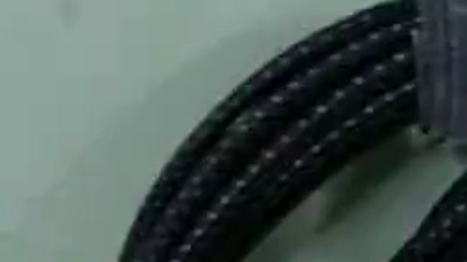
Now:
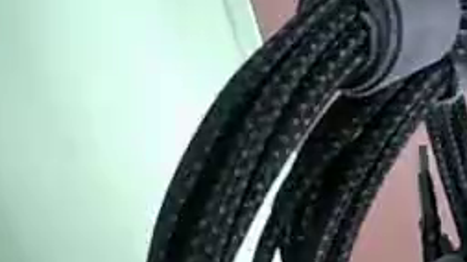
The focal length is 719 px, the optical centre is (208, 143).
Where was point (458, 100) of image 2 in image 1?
moved
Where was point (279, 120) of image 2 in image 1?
moved
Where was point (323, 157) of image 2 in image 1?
moved
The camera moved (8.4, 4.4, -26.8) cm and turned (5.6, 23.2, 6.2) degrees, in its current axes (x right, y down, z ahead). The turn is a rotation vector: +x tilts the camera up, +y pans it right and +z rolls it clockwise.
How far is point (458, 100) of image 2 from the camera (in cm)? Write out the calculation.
In image 1: it moved, so can't triangulate
Estimated depth ≈ 19.7 cm
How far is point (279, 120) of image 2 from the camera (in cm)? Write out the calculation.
In image 1: it moved, so can't triangulate
Estimated depth ≈ 13.6 cm
